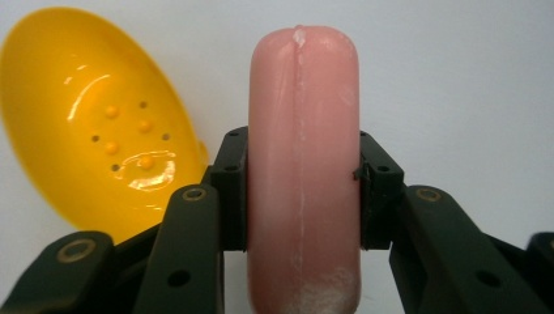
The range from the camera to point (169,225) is 0.064 metres.
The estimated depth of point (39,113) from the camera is 0.144 metres.
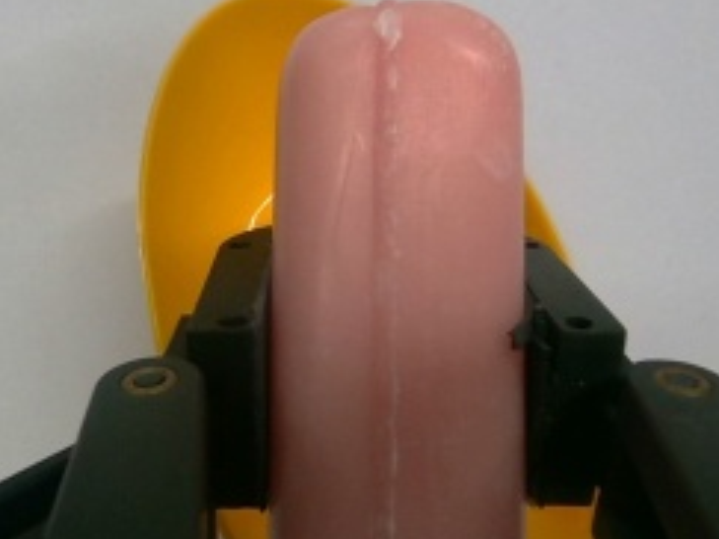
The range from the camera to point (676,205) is 0.184 metres.
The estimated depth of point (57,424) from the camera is 0.145 metres.
